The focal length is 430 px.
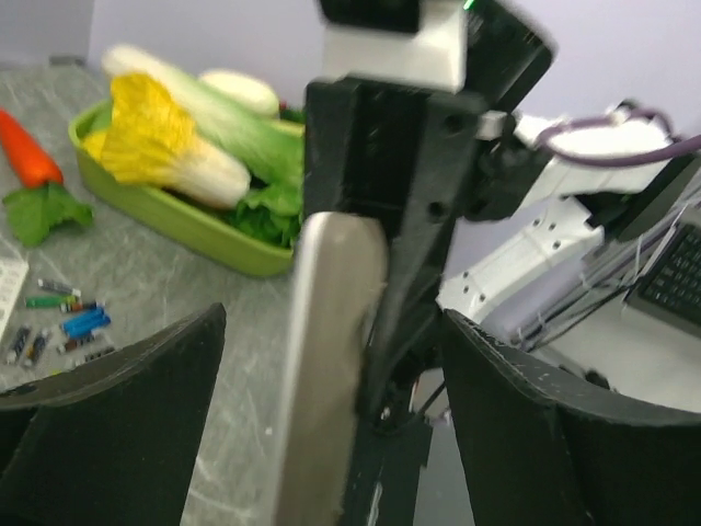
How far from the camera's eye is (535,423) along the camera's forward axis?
76 mm

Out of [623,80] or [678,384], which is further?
[678,384]

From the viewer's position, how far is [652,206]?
1.366 feet

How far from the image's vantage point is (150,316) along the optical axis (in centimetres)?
49.9

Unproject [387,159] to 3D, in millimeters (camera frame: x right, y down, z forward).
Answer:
(16, -45, 181)

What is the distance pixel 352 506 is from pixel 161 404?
1.384 ft

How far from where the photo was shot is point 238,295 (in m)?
0.59

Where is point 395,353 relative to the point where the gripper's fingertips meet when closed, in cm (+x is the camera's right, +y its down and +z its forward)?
(2.3, 1.4, 0.5)

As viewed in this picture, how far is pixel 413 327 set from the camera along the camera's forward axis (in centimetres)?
16.5

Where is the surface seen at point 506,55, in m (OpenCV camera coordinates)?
(0.080, -0.107, 0.216)

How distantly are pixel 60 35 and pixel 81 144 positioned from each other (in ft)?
1.28

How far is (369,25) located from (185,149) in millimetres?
401

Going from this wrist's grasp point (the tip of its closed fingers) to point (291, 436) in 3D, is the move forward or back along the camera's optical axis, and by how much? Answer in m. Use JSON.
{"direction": "back", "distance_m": 0.025}

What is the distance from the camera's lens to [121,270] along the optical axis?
521mm

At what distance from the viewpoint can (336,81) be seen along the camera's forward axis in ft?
0.56

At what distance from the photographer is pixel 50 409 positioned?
64 millimetres

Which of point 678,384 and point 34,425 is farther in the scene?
point 678,384

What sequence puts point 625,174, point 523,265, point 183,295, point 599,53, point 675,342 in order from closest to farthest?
point 625,174, point 523,265, point 183,295, point 599,53, point 675,342

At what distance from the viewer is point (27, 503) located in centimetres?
6.3

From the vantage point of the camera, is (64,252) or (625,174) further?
(64,252)

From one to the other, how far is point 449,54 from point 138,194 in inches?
18.67

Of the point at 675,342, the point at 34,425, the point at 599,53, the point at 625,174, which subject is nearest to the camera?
the point at 34,425

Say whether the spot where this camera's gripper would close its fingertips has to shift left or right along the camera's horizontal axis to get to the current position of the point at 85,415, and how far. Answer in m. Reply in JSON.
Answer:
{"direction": "left", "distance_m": 0.039}

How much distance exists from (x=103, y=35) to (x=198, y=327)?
35.04 inches

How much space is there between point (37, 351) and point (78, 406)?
16.69 inches

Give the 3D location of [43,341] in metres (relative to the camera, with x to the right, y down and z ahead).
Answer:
(-0.298, 0.074, 0.413)

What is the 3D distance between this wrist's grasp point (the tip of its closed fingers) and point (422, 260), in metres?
0.04
